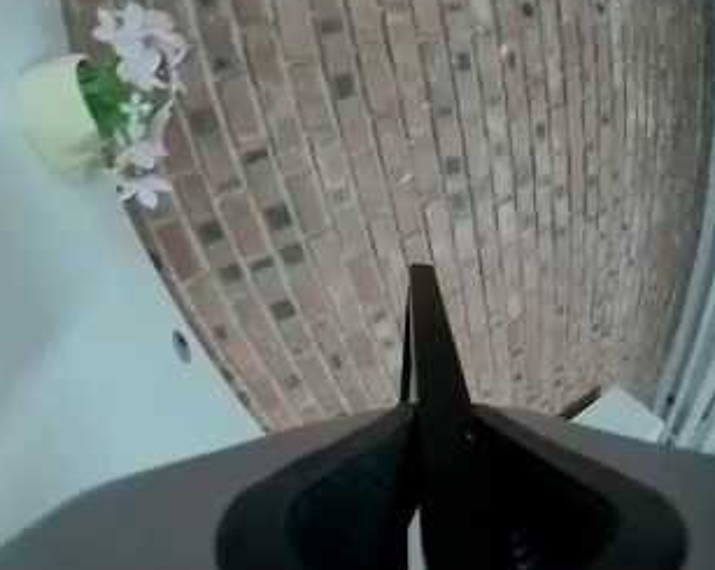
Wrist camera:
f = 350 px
the point at [660, 375] depth estimate (mm) = 1558
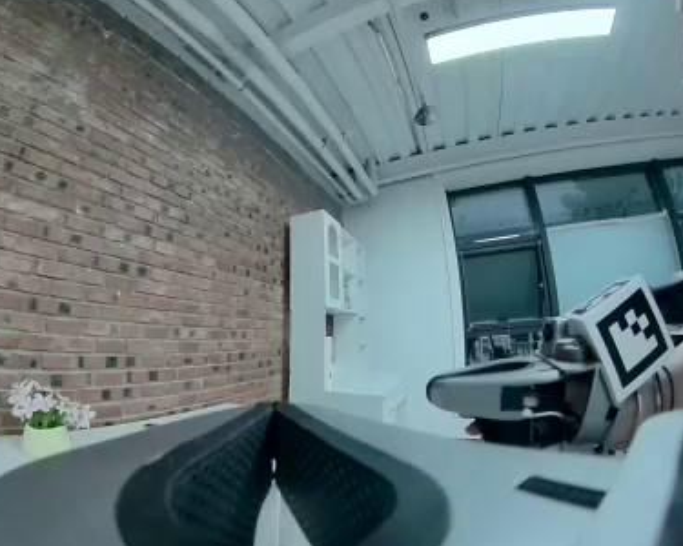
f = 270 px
the point at [368, 439] depth estimate (mm) = 84
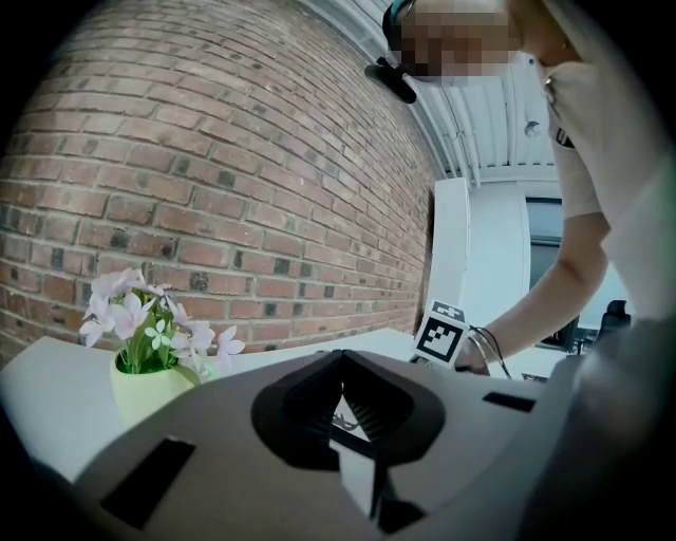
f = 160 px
the point at [369, 149] depth estimate (mm) = 612
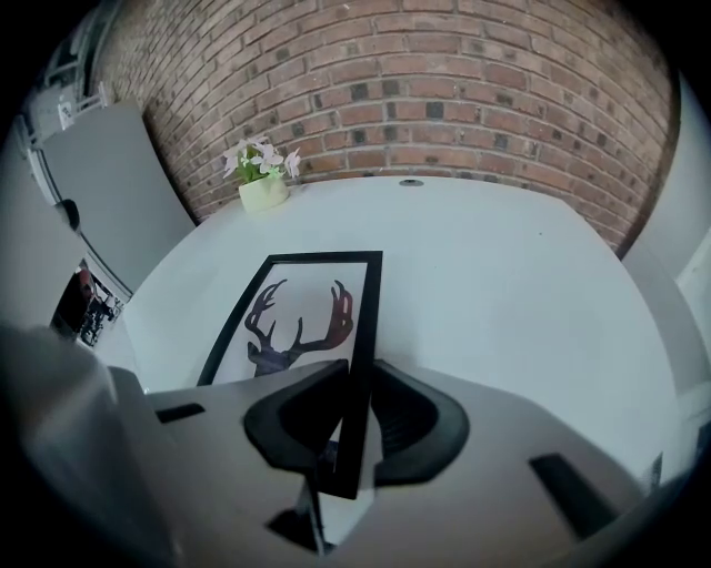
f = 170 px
the point at [492, 239] depth estimate (mm) = 197
